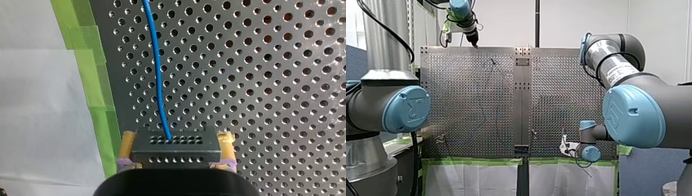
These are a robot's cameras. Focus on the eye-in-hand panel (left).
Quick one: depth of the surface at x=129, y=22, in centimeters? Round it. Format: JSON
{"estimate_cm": 29}

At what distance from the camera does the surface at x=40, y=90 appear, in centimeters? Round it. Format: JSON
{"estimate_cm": 36}

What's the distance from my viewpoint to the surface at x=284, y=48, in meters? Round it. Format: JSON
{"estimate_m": 0.27}

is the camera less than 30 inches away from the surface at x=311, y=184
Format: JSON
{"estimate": true}

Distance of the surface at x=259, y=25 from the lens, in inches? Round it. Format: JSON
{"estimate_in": 10}

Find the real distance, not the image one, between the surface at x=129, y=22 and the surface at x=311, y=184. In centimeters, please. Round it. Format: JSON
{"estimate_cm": 31}

